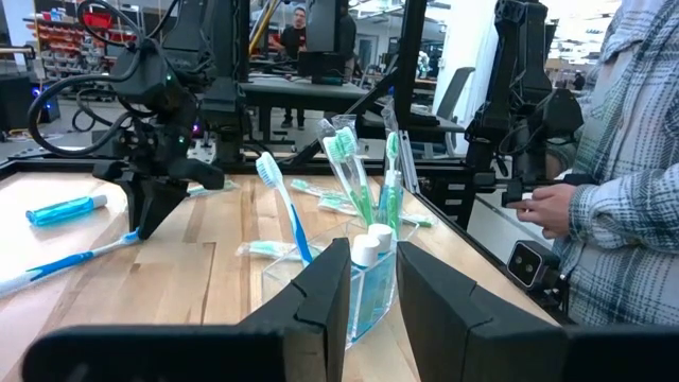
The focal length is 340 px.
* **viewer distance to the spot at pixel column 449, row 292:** 7 cm
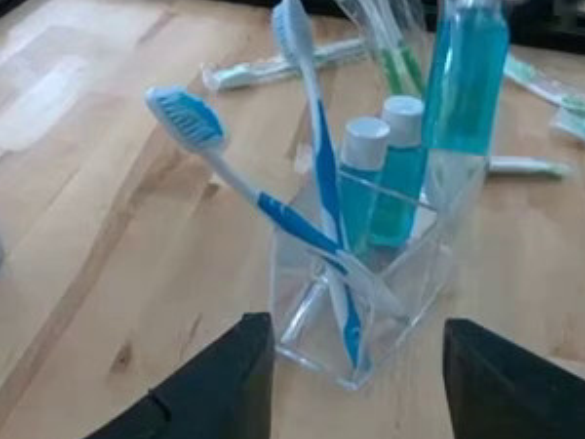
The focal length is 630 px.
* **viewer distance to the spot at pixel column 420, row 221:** 37 cm
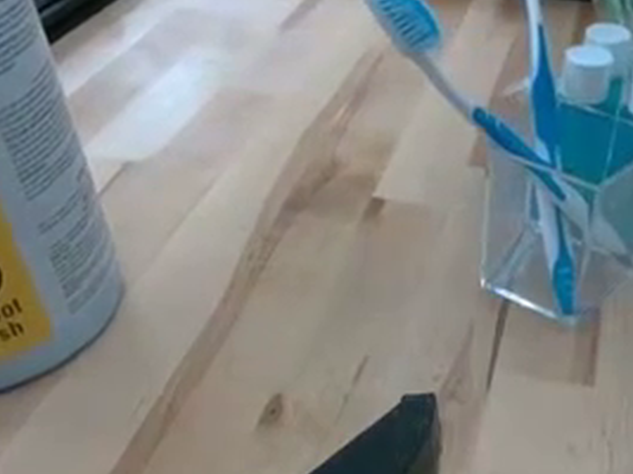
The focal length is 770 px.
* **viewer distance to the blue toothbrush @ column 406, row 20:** 28 cm
